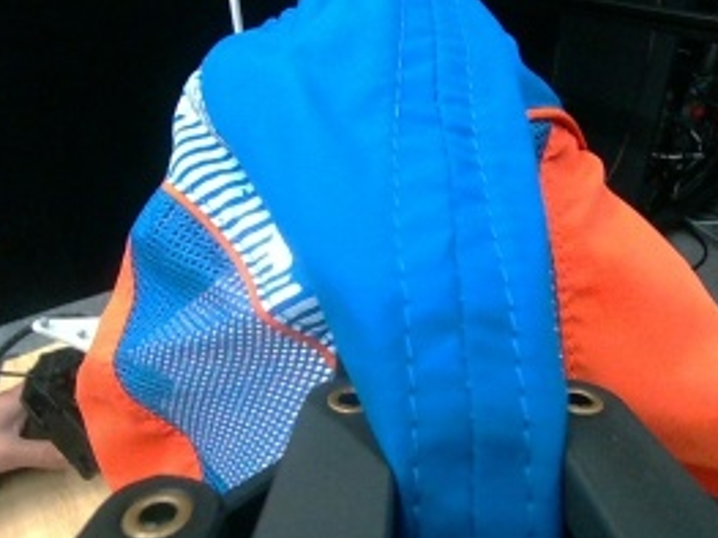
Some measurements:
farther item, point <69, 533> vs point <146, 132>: Point <146, 132>.
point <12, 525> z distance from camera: 475 mm.
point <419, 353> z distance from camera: 70 mm.
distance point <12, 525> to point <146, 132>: 1106 mm.
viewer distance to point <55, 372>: 463 mm.
